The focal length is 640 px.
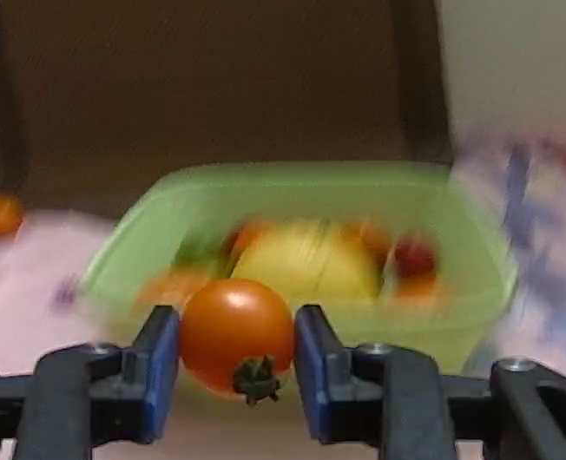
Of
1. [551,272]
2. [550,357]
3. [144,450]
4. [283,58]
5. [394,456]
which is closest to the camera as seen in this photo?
[394,456]

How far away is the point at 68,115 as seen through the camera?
50.2cm

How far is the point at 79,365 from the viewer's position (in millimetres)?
94

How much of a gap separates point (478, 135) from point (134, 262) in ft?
0.94

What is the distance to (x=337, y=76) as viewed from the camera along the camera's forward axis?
0.46 meters

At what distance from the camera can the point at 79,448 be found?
0.07m

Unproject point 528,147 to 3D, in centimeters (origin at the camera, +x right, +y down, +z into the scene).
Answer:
(18.4, -5.9, 45.7)

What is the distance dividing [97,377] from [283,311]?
0.169ft

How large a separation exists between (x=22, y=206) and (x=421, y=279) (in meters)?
0.32

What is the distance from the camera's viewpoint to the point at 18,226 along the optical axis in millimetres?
429

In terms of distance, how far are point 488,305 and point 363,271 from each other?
0.06 meters

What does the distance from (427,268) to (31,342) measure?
200mm

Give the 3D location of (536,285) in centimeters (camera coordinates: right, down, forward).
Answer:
(13.3, 3.1, 32.2)

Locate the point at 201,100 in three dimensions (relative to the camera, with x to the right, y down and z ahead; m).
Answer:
(-0.060, -0.097, 0.475)

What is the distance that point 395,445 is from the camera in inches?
2.92

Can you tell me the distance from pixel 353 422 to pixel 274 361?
3.8cm

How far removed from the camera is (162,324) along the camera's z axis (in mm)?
122

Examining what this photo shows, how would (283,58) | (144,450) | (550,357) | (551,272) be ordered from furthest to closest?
(283,58), (551,272), (550,357), (144,450)

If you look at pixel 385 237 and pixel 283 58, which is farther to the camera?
pixel 283 58

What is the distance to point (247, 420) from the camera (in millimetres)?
241

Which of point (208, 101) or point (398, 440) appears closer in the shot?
point (398, 440)

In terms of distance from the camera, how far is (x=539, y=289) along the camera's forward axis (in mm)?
320

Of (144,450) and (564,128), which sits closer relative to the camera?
(144,450)
